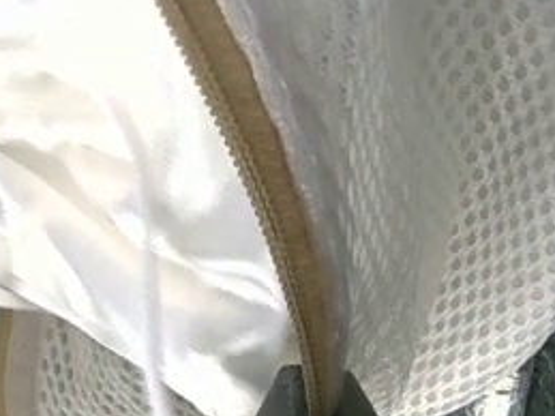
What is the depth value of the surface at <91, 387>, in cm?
Roughly 19.8 cm.

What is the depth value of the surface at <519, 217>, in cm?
Roughly 15.9 cm.

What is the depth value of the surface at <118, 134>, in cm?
Roughly 16.1 cm.

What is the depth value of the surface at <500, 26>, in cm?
Roughly 14.6 cm.

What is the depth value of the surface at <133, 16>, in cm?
Roughly 14.6 cm.

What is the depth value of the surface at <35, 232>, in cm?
Roughly 17.9 cm.

